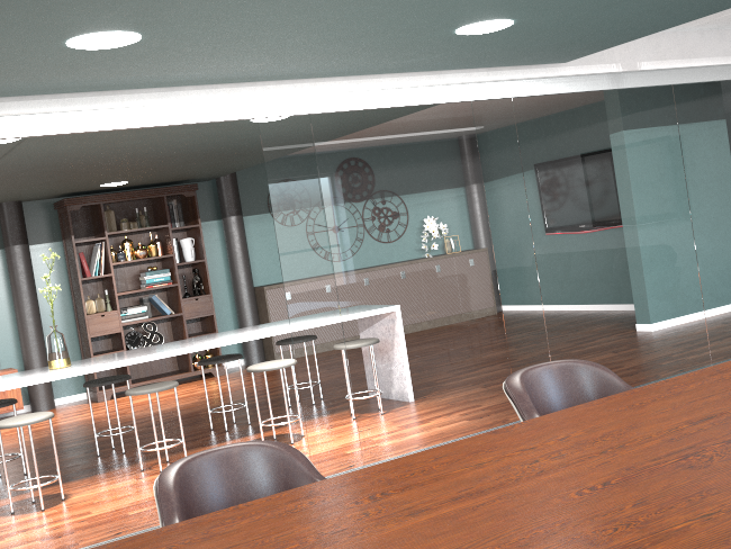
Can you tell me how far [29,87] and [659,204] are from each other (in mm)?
3772

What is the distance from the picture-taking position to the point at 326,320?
196 inches

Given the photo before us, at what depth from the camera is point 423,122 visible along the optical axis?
17.3ft

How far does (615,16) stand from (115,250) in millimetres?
6802

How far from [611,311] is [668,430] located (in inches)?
143

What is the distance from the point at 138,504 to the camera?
5.40 meters

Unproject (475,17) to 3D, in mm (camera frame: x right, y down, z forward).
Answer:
(433, -1014, 3902)

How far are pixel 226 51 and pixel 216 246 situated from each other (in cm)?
711

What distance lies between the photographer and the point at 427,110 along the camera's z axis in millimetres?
5289

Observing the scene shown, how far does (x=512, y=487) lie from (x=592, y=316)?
389cm

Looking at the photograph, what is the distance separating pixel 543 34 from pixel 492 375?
6.19ft

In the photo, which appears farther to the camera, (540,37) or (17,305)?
(17,305)

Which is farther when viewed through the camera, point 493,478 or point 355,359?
point 355,359

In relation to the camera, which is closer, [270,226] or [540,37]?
[540,37]

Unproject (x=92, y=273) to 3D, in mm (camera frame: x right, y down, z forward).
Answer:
(-2658, -7, 9859)

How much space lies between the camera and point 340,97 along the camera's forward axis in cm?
502

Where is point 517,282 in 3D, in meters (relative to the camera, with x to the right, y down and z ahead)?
(0.85, 0.05, 5.54)

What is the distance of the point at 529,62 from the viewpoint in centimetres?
537

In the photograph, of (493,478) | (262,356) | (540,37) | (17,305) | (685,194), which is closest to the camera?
(493,478)

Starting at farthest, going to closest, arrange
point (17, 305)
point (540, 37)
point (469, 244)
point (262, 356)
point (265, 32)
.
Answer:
point (262, 356)
point (17, 305)
point (469, 244)
point (540, 37)
point (265, 32)

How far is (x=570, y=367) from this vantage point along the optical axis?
10.4 ft

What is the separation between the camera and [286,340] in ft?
25.4

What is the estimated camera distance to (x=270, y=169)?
4.86m
